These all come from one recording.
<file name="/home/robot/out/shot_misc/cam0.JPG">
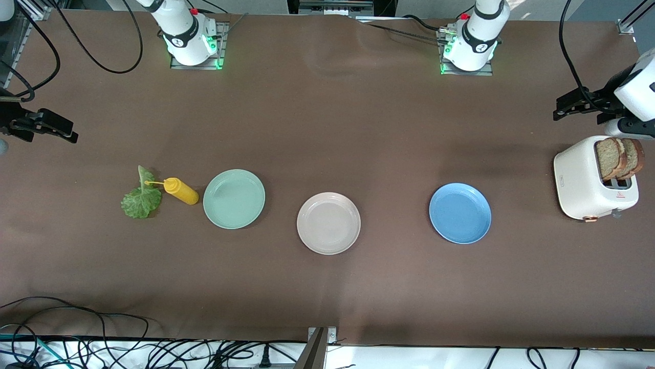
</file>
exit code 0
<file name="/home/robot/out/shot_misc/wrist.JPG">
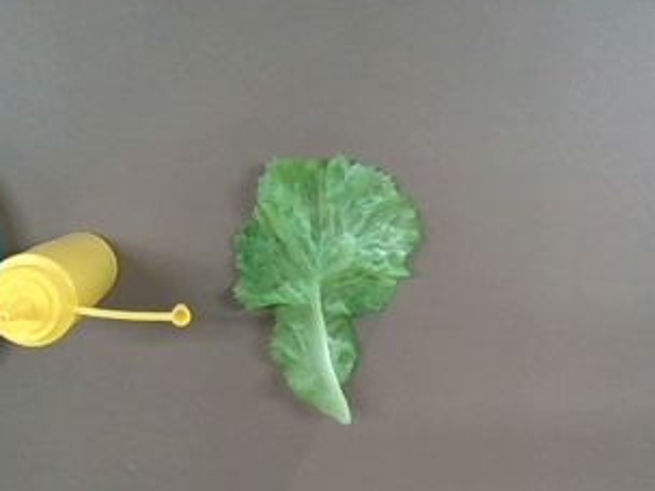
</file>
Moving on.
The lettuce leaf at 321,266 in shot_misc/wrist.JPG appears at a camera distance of 54.0 centimeters.
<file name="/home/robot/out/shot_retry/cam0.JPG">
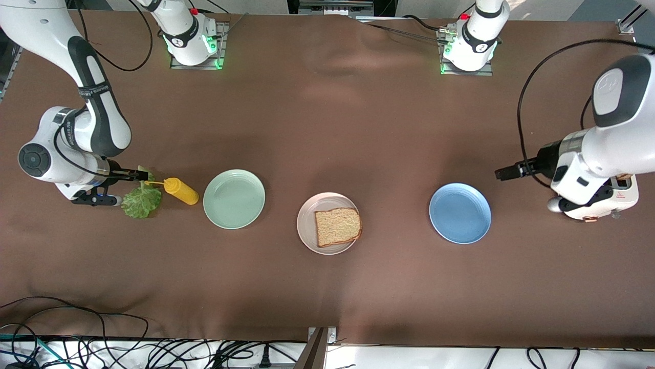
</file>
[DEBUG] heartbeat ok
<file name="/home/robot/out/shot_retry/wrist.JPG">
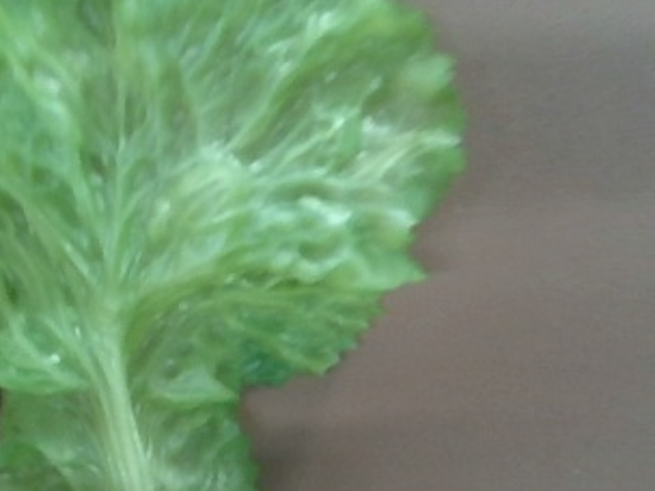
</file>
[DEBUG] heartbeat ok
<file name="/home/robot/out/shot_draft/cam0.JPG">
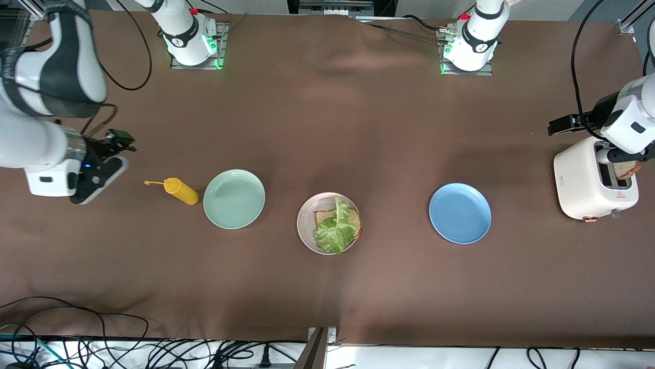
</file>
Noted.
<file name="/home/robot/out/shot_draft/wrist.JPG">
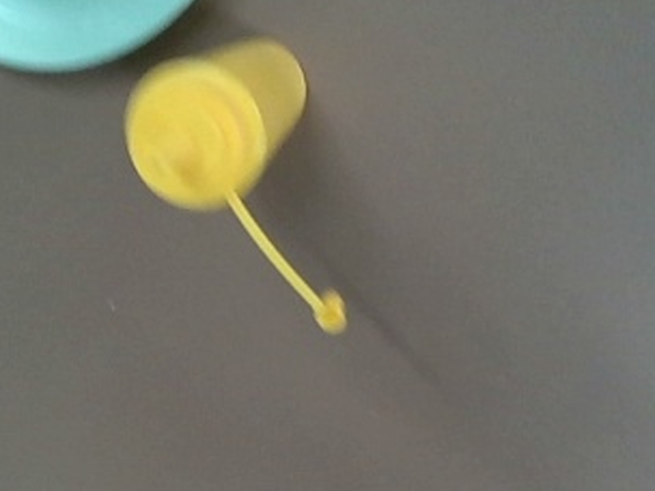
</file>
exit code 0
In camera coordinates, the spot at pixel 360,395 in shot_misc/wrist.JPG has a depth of 57.3 centimeters.
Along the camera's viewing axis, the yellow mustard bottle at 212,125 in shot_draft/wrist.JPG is 26.9 centimeters out.
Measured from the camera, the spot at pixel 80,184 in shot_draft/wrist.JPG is 43.5 centimeters away.
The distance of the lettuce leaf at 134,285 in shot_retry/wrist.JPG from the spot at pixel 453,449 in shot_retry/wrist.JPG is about 8.8 centimeters.
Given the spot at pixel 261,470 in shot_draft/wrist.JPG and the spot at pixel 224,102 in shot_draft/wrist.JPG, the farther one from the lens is the spot at pixel 261,470 in shot_draft/wrist.JPG.
